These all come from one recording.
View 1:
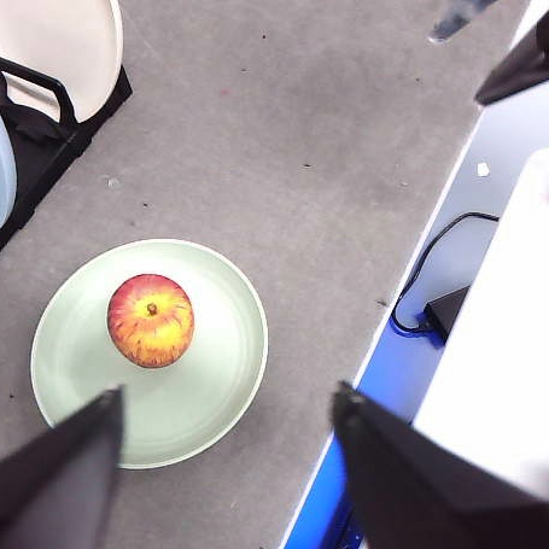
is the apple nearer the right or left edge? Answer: left
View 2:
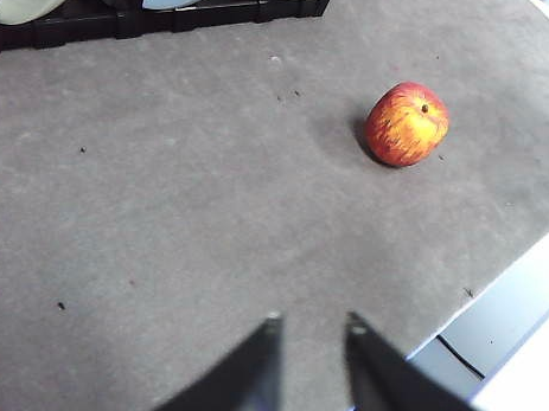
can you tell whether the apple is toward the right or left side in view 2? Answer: right
